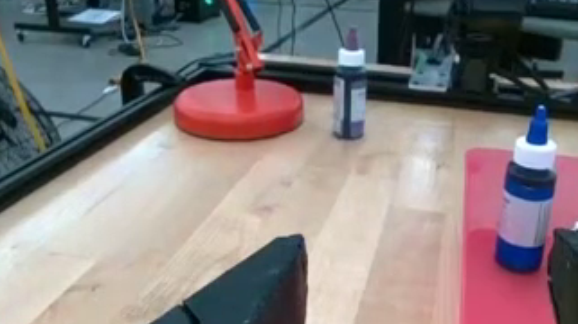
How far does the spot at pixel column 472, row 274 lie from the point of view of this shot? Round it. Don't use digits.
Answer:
Forty-two centimetres
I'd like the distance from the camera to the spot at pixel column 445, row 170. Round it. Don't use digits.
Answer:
Fifty-eight centimetres
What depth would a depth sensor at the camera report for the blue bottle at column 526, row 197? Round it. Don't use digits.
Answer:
Forty centimetres
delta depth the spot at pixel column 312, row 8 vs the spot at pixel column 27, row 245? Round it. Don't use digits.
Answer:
Two hundred seventy-eight centimetres
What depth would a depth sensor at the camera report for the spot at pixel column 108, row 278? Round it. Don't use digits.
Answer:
Forty-two centimetres
